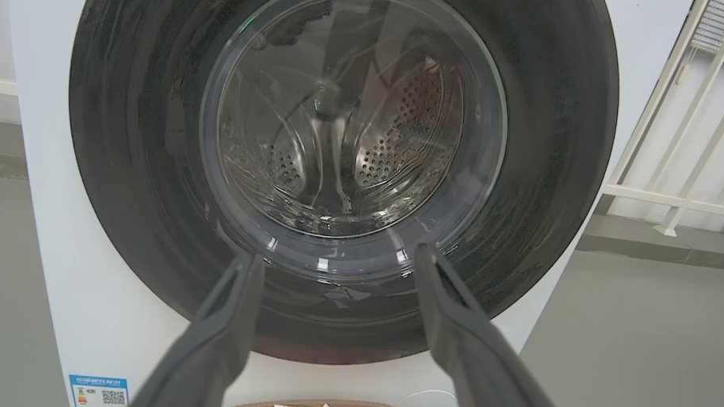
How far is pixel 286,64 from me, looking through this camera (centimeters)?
I'd estimate 33.4 centimeters.

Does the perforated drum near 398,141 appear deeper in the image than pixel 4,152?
No

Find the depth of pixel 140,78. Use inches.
11.0 inches.

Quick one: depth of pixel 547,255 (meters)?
About 0.397 meters.

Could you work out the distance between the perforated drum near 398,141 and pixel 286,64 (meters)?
Estimated: 0.132 meters.

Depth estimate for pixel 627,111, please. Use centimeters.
Looks like 38.7 centimeters.

